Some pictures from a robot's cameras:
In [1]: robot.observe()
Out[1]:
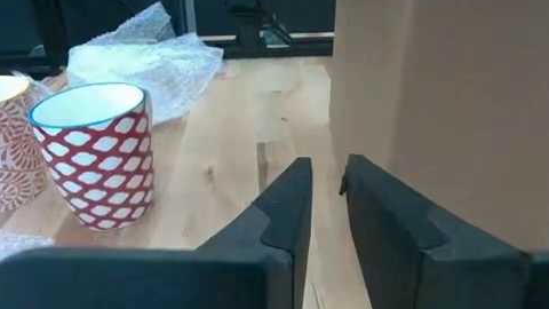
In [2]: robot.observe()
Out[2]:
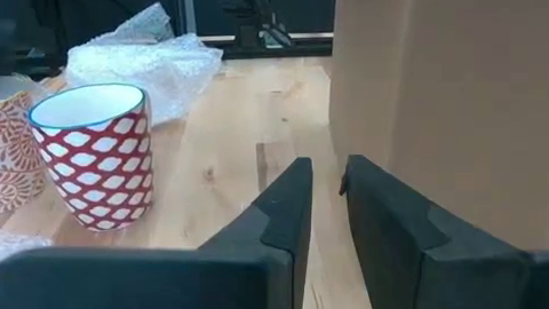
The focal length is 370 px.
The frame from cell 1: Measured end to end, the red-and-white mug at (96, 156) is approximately 124 millimetres.
